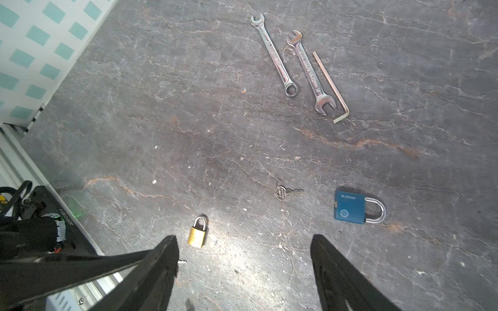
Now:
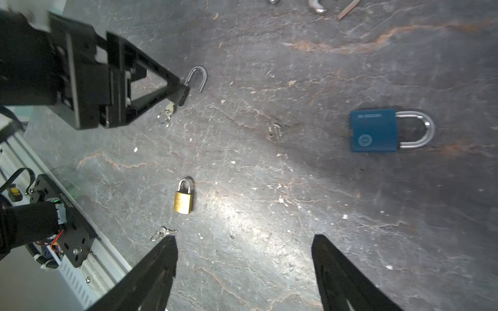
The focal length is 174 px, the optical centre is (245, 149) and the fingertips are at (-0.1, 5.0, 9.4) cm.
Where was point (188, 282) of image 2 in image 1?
[190, 308]
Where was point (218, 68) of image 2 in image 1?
[241, 131]
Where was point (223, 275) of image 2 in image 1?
[225, 304]
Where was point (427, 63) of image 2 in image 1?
[384, 167]
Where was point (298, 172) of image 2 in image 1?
[295, 226]
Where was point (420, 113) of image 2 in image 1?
[379, 201]
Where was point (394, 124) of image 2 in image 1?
[363, 205]
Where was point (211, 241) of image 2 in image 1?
[217, 273]
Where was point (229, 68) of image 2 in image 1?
[250, 134]
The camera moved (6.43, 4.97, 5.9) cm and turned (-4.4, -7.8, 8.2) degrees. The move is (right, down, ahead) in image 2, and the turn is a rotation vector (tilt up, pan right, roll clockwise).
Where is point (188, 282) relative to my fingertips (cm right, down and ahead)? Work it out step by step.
In image 1: (190, 308)
Lens distortion: small
With the camera's turn undone = (190, 308) rotated by (4.4, 7.8, -8.2) degrees = (238, 286)
Shift in x = 238 - 188 = 50 px
Pixels from centre = 238 - 245 = -7 px
Depth = (focal length · move right - pixels from centre · move ahead) / shift = (174 · 6.43 - (-7) · 5.9) / 50 = (1118.82 - (-41.3)) / 50 = 1160.12 / 50 = 23.2 cm
Right of the camera ≈ -7.6 cm
Down from the camera ≈ 16.7 cm
From the fingertips = (right, down, depth) - fingertips = (-7.6, 16.7, 23.2) - (-0.1, 5.0, 9.4) = (-7.5, 11.7, 13.8) cm
If I closed now, would that point be between the fingertips? no
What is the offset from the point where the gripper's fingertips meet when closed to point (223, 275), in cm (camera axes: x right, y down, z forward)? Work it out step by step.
In image 1: (225, 304)
Lens distortion: small
With the camera's turn undone = (225, 304) rotated by (4.4, 7.8, -8.2) degrees = (269, 281)
Shift in x = 269 - 223 = 46 px
Pixels from centre = 269 - 245 = 24 px
Depth = (focal length · move right - pixels from centre · move ahead) / shift = (174 · 6.43 - 24 · 5.9) / 46 = (1118.82 - 141.6) / 46 = 977.22 / 46 = 21.2 cm
Right of the camera ≈ -2.6 cm
Down from the camera ≈ 14.4 cm
From the fingertips = (right, down, depth) - fingertips = (-2.6, 14.4, 21.2) - (-0.1, 5.0, 9.4) = (-2.5, 9.4, 11.8) cm
If I closed now, would that point be between the fingertips? no
